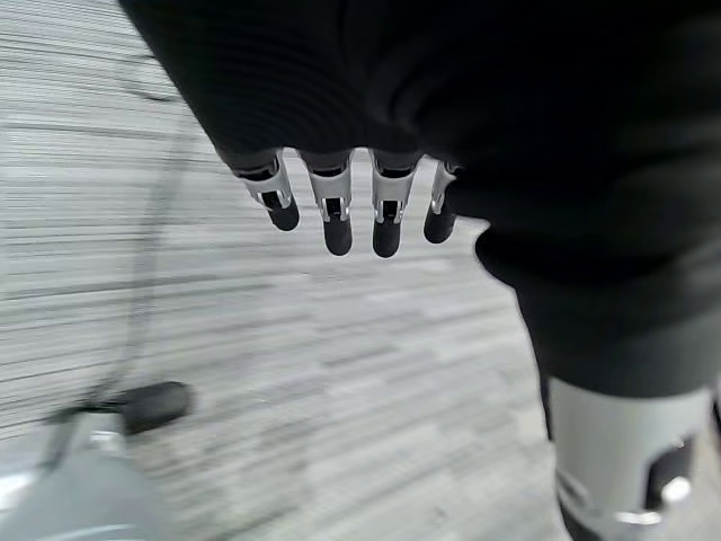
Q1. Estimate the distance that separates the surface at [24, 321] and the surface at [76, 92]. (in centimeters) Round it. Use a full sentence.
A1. The surface at [24, 321] and the surface at [76, 92] sit about 35 cm from each other.

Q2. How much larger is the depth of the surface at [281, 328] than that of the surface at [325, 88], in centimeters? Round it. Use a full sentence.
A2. In this image, the surface at [281, 328] is behind the surface at [325, 88] by roughly 53 cm.

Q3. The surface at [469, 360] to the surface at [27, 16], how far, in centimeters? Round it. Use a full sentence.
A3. Going straight from the surface at [469, 360] to the surface at [27, 16] covers 96 cm.

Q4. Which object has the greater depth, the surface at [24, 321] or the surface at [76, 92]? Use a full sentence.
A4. Of the surface at [24, 321] and the surface at [76, 92], the camera is farther from the surface at [76, 92].

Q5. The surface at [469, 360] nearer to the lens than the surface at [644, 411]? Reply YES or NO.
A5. NO

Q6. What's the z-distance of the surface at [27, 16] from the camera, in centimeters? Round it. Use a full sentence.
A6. Looking through the camera, the surface at [27, 16] is about 51 cm away.

